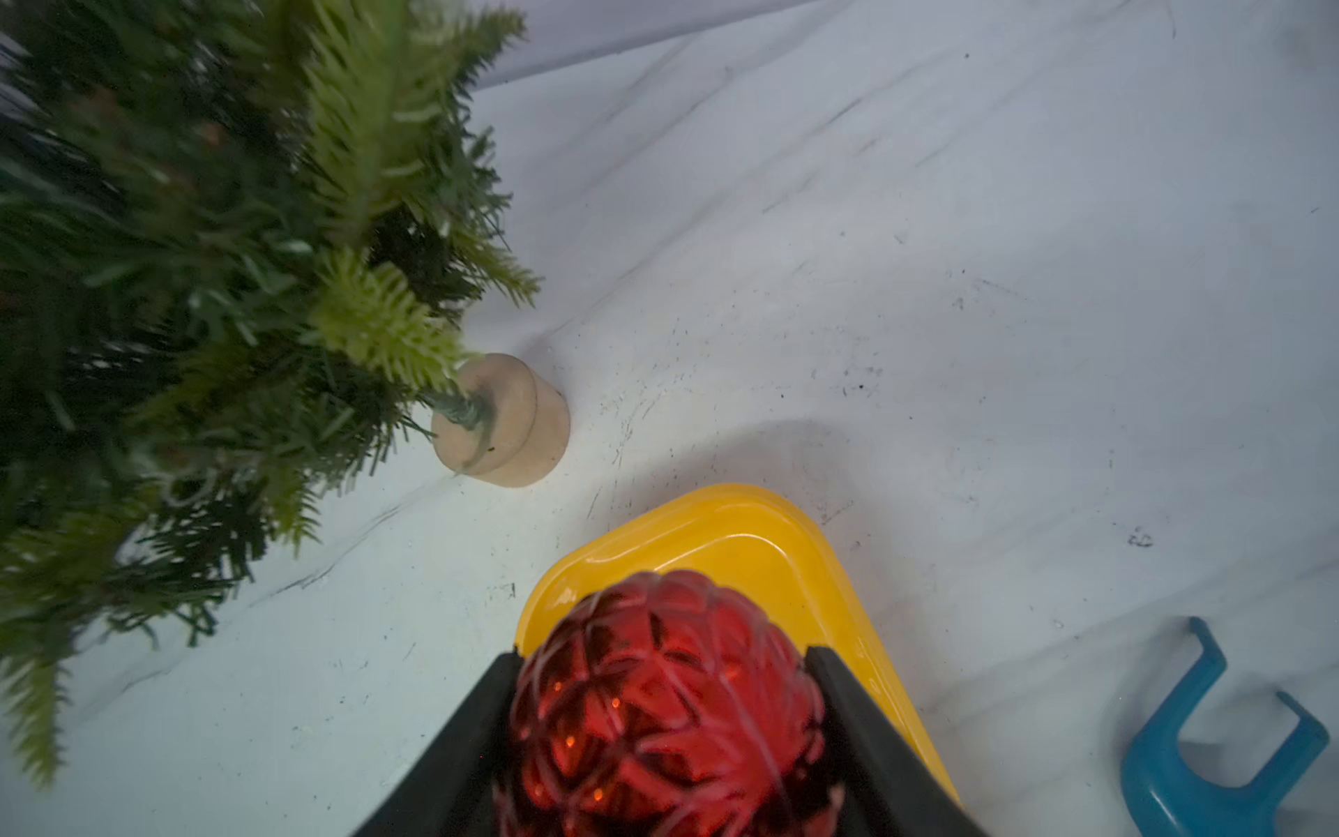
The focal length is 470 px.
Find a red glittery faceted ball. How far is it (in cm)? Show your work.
Pixel: (667, 707)
Edges: (512, 703), (822, 703)
Span in the image = 822 - 512 = 310 px
Physical span ≈ 4.7 cm
Distance = focal length × physical span / span in the image = 470 × 4.7 / 310 = 7.1 cm
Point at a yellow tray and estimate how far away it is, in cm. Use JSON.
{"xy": [732, 533], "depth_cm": 28.0}
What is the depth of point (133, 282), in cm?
10.9
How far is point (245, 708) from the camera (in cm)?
34.0
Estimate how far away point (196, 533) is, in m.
0.14
